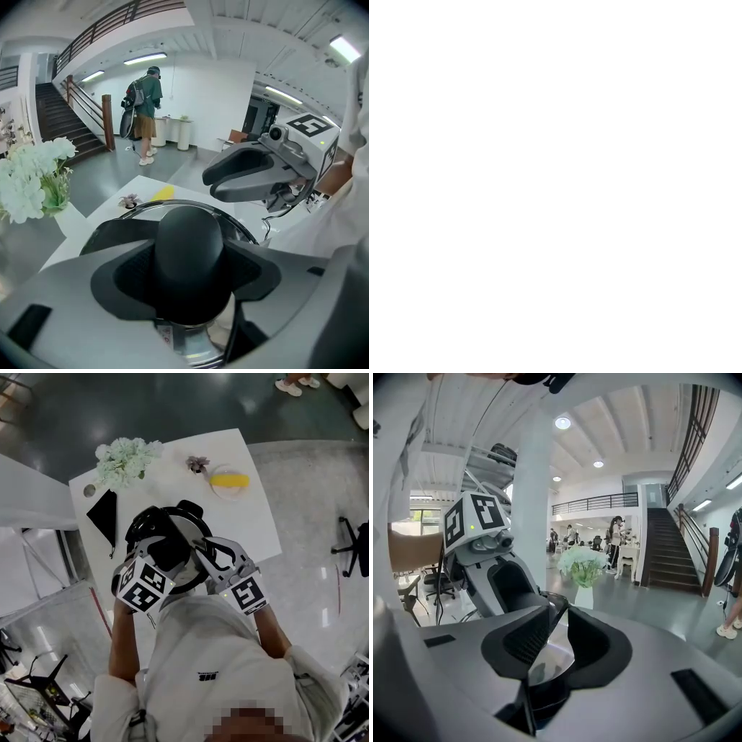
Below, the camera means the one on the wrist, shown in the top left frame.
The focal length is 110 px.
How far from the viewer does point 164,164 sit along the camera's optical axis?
200.7 cm

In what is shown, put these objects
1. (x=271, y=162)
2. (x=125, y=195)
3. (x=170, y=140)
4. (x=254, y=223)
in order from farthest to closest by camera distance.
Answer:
1. (x=170, y=140)
2. (x=254, y=223)
3. (x=125, y=195)
4. (x=271, y=162)

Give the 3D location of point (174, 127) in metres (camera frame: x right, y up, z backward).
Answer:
(-0.277, 1.592, -2.864)

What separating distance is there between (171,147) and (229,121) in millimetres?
1662

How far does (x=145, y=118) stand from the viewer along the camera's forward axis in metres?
1.585

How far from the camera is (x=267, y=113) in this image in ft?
13.402

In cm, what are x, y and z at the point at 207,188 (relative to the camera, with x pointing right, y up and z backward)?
(41.8, -7.3, -197.4)

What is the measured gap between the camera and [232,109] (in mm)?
2239

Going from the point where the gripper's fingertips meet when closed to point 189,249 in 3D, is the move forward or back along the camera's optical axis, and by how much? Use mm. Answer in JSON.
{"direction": "back", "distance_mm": 23}

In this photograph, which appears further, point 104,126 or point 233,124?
point 233,124

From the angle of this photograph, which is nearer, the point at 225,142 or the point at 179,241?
the point at 179,241

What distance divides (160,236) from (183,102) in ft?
10.658

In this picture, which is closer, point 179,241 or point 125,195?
point 179,241

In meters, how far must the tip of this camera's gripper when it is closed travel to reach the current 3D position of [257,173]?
0.099

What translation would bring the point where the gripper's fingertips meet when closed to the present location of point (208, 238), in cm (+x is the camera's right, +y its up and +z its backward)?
(1.1, 0.4, 1.4)

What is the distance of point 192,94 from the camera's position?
231.9cm

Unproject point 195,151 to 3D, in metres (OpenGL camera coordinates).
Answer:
(0.293, 0.869, -2.805)

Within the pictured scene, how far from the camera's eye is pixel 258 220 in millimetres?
1486

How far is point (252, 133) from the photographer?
1.761m

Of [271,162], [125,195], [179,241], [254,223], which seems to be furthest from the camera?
[254,223]

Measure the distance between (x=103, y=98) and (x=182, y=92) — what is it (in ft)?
6.146

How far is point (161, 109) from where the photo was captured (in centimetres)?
271.9

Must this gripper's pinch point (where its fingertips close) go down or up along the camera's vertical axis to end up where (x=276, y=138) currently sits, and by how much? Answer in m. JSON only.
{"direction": "up", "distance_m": 0.123}

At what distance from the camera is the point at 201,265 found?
0.253 ft

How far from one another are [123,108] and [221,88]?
3087mm

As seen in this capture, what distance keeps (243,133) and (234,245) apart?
9.664 ft

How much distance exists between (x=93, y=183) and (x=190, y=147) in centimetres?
250.2
